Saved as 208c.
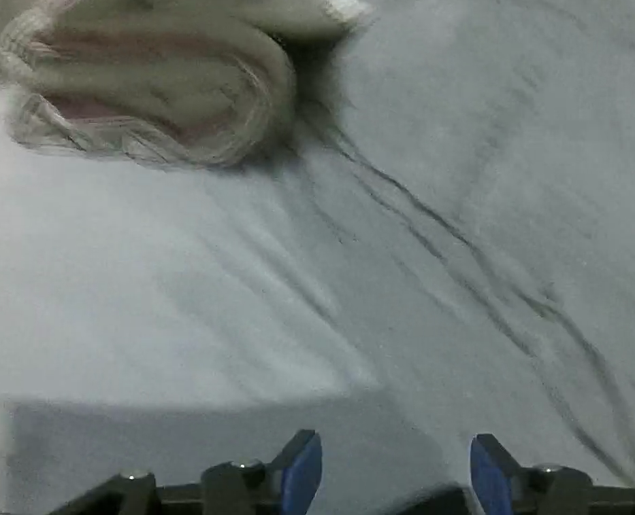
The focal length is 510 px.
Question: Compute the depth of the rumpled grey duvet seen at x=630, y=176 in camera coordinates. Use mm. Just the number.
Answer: 299

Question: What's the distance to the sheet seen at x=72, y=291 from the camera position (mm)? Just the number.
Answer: 420

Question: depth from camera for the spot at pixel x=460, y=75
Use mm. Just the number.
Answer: 529

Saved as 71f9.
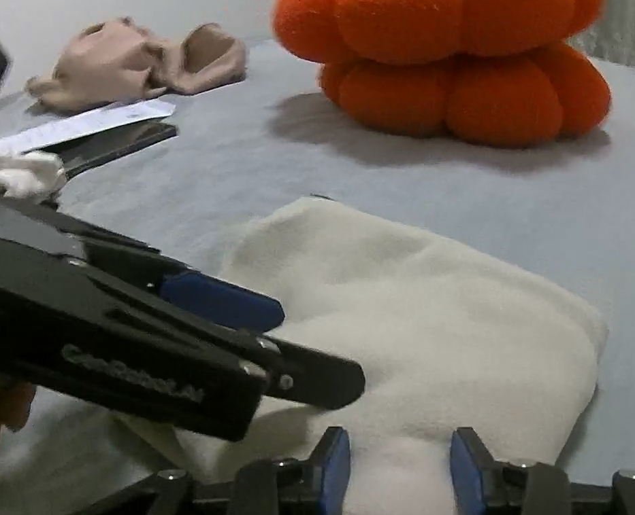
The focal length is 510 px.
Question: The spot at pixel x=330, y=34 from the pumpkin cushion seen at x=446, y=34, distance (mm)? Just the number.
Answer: 116

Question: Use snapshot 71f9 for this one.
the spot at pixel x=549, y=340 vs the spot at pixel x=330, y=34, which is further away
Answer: spot at pixel x=330, y=34

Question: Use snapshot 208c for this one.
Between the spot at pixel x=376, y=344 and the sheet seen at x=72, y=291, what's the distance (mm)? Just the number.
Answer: 277

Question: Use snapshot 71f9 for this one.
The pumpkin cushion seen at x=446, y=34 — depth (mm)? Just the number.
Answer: 425

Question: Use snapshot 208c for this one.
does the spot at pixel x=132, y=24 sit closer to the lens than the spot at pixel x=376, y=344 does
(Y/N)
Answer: N

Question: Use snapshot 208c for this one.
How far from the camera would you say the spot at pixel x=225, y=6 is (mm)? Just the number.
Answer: 736

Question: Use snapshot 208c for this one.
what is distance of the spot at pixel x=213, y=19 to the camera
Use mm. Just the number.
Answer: 738

